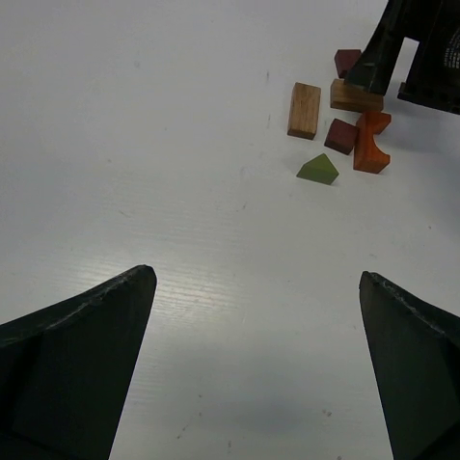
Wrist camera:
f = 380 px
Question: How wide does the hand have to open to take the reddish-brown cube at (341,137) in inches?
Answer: 1.2 inches

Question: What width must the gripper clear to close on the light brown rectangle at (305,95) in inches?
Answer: 1.2 inches

